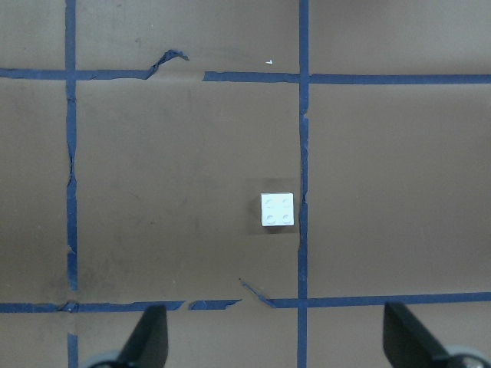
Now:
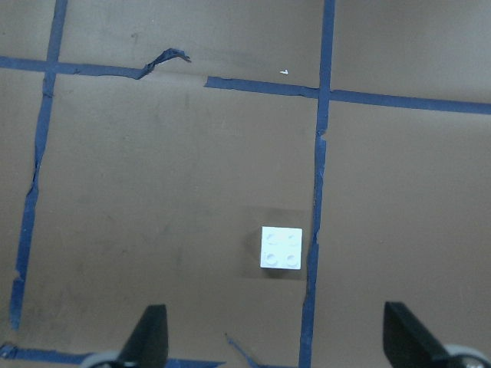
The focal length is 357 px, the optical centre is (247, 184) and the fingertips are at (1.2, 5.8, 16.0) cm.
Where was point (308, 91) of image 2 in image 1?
[290, 77]
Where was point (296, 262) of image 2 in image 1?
[290, 220]
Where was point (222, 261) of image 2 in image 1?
[232, 223]
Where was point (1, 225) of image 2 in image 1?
[50, 211]
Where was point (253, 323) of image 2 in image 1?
[260, 269]
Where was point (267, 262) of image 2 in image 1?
[268, 222]
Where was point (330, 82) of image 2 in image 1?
[308, 67]
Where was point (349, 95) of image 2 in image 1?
[325, 77]
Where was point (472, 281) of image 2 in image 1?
[431, 223]
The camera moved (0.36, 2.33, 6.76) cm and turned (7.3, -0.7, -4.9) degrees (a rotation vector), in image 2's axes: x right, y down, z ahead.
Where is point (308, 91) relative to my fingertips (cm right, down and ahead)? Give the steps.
In image 1: (290, 77)
Lens distortion: small
Without the rotation = (290, 77) rotated by (-7.3, 0.7, 4.9) degrees = (300, 129)
Shift in y = 129 - 91 = 38 px
Pixels from centre = 129 - 184 = -55 px
Depth = (focal length * move down - pixels from centre * move ahead) / shift = (357 * 2.33 - (-55) * 6.76) / 38 = (831.81 - (-371.8)) / 38 = 1203.61 / 38 = 31.7 cm
Right of the camera = (x - centre x) * depth / focal length = (308 - 247) * 31.7 / 357 = 5.4 cm
Down from the camera = (y - centre y) * depth / focal length = (91 - 184) * 31.7 / 357 = -8.3 cm
Offset = (right, down, depth) - fingertips = (5.4, -8.3, 31.7) - (1.2, 5.8, 16.0) = (4.2, -14.1, 15.7) cm
If I closed now, would that point be between the fingertips? no
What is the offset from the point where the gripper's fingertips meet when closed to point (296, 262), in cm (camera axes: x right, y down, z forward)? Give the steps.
In image 1: (290, 220)
Lens distortion: small
Without the rotation = (290, 220) rotated by (-7.3, 0.7, 4.9) degrees = (290, 271)
Shift in y = 271 - 262 = 9 px, too small to triangulate
Depth by eye ~ 27.8 cm
Right of the camera = (x - centre x) * depth / focal length = (296 - 247) * 27.8 / 357 = 3.8 cm
Down from the camera = (y - centre y) * depth / focal length = (262 - 184) * 27.8 / 357 = 6.1 cm
Offset = (right, down, depth) - fingertips = (3.8, 6.1, 27.8) - (1.2, 5.8, 16.0) = (2.6, 0.3, 11.8) cm
If I closed now, would that point be between the fingertips? no
